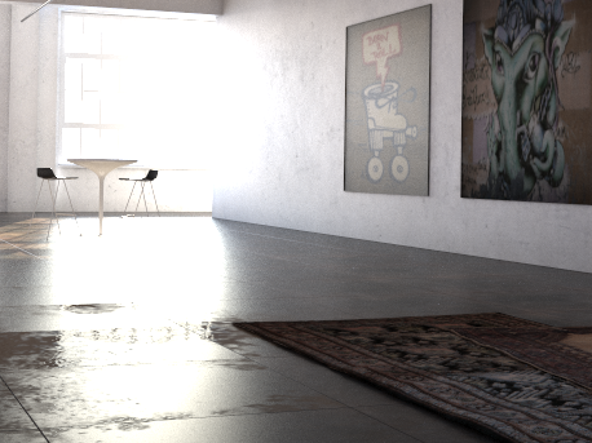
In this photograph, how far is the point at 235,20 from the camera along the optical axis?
18.7 metres

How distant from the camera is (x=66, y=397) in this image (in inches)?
167

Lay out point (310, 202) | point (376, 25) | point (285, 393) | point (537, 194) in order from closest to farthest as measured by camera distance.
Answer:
point (285, 393), point (537, 194), point (376, 25), point (310, 202)

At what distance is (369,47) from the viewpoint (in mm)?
13933

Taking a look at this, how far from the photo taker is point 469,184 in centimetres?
1173

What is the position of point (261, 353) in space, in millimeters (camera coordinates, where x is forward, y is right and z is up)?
(5323, -157, -604)

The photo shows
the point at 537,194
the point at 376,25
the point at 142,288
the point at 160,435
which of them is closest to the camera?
the point at 160,435

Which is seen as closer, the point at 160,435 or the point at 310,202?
the point at 160,435

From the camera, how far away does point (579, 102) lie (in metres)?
9.96

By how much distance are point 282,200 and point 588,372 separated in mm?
12062

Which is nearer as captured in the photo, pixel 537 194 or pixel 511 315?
pixel 511 315

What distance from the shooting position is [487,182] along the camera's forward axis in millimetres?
11396

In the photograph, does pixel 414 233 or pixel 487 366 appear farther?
pixel 414 233

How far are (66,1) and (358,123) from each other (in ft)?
21.5

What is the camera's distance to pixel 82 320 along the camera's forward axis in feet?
20.8

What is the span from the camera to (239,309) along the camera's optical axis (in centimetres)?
696

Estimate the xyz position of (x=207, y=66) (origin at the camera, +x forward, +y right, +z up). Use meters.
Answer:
(22.44, -1.75, 3.06)

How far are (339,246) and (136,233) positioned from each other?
3.19 metres

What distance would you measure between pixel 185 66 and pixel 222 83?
3.17m

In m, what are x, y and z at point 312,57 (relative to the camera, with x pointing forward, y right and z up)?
(15.65, 0.22, 2.26)

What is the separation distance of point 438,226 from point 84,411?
8659 mm

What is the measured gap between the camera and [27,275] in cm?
886

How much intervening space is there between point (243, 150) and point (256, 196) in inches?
38.4
